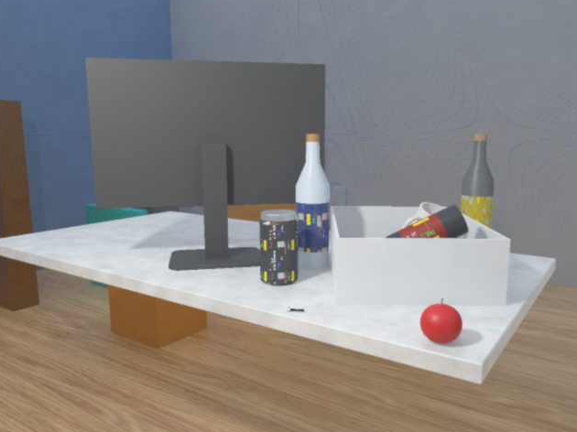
Input: Is the jar near (278, 247) more in the foreground than the monitor near (202, 140)? Write 1 for yes and 0 for no.
Output: 1
Input: Is the spot at (80, 348) more in the foreground than the bottle near (312, 210)? Write 1 for yes and 0 for no.
Output: 0
Input: Is the spot at (291, 253) more in the foreground than the spot at (190, 360)? Write 1 for yes and 0 for no.
Output: 1
Input: Is the spot at (116, 116) more in the foreground than the spot at (339, 253)? Write 1 for yes and 0 for no.
Output: 0
Input: Is the spot at (243, 230) more in the foreground than the spot at (517, 276)? Write 1 for yes and 0 for no.
Output: 0
